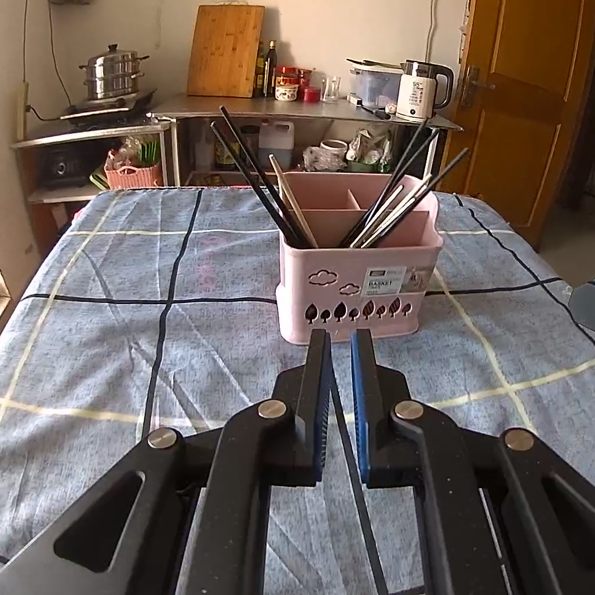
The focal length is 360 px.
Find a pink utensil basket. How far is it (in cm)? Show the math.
Location: (334, 290)
Opposite edges: (280, 257), (435, 260)
Span in pixels = √((435 − 280)² + (260 − 257)²) = 155 px
Actual span ≈ 14.3 cm
Depth = focal length × actual span / span in pixels = 360 × 14.3 / 155 = 33.2 cm
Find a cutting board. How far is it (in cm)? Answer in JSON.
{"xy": [227, 31], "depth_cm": 130.9}
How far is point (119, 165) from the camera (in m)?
1.135
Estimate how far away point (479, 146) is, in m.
1.519
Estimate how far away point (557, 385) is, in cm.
31.0
